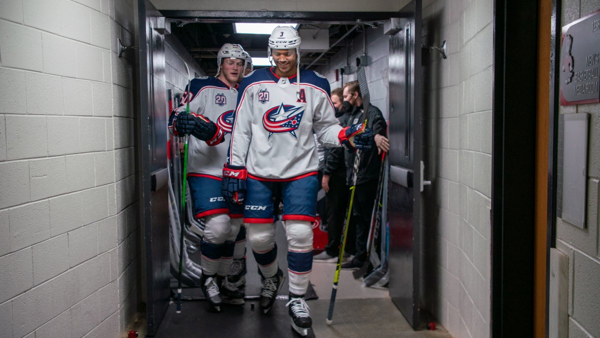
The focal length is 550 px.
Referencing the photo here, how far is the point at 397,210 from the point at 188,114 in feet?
4.64

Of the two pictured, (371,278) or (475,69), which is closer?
(475,69)

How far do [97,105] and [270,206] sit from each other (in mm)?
1113

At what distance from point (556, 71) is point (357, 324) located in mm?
2071

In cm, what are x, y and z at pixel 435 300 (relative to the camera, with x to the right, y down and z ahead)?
(81, 78, 326)

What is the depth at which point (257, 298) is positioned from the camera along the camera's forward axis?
371cm

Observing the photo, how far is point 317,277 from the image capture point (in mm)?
4266

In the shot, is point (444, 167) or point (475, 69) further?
point (444, 167)

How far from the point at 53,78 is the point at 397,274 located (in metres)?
2.28

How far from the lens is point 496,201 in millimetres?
2033

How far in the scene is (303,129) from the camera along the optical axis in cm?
318

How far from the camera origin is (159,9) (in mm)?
3398

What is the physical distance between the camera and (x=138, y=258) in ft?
11.4

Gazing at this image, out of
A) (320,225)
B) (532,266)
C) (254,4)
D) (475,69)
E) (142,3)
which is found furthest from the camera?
(320,225)

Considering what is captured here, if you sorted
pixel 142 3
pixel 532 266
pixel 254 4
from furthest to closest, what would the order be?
pixel 254 4 → pixel 142 3 → pixel 532 266

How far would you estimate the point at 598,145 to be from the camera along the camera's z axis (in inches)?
50.5

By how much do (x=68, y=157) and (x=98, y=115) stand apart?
0.38 meters

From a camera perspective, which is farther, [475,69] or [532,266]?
[475,69]

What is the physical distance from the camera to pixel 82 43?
249cm

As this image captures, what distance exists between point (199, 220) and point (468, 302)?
3.56 m

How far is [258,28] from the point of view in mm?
5238

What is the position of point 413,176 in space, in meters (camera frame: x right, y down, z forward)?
(0.63, 0.04, 3.02)

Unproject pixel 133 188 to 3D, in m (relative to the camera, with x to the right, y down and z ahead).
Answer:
(-1.00, 0.11, 3.29)
